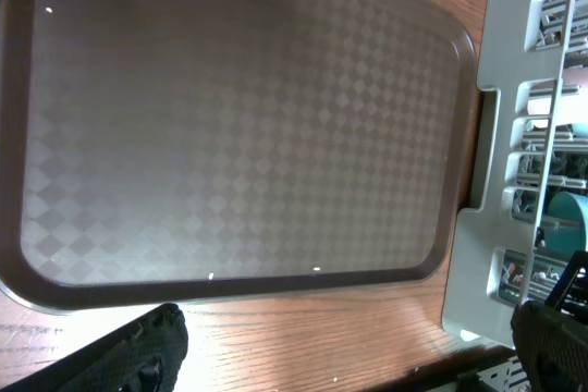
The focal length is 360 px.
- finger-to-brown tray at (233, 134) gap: 9.1 in.
